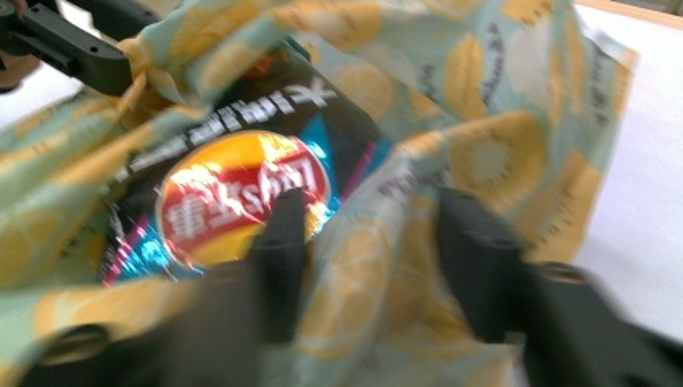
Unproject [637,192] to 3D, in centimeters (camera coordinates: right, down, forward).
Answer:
(16.8, 0.0, 19.7)

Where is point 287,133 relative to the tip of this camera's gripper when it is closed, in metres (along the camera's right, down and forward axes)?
(-0.028, -0.028, 0.013)

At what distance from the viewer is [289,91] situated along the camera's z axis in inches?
5.63

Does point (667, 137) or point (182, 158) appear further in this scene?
point (667, 137)

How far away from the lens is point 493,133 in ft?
0.389

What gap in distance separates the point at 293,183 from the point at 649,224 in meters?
0.194

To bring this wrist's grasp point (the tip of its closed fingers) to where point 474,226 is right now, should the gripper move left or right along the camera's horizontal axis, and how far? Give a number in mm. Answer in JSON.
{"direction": "right", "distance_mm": 20}

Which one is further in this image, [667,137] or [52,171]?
[667,137]

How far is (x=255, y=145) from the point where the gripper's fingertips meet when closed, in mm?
45

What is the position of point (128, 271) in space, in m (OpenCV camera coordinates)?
(-0.073, 0.027, 0.119)

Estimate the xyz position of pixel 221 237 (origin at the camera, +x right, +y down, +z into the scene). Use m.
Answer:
(-0.034, 0.013, 0.100)

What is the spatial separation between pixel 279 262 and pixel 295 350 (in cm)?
1.9

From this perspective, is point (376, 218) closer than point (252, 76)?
Yes

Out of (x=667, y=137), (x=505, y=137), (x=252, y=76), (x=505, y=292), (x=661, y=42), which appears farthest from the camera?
(x=661, y=42)

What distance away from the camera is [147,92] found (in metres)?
0.157

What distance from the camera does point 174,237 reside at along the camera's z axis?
0.351 ft

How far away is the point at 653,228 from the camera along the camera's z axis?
0.602 feet

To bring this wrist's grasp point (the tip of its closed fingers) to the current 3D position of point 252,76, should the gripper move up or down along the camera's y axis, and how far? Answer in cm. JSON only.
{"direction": "up", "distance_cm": 5.8}

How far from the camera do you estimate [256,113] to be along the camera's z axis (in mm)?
133

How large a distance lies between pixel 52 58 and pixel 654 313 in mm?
289

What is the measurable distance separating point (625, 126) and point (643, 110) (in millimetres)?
22

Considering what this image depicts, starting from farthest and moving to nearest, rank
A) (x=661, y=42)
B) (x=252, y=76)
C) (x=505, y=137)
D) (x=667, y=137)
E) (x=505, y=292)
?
(x=661, y=42) → (x=667, y=137) → (x=252, y=76) → (x=505, y=137) → (x=505, y=292)

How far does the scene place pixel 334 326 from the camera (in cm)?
7.3

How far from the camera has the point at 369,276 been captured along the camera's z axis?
7.9 cm

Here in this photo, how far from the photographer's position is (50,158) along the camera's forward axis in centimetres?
13.7

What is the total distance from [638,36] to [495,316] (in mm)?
337

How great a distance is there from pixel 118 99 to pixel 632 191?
271 mm
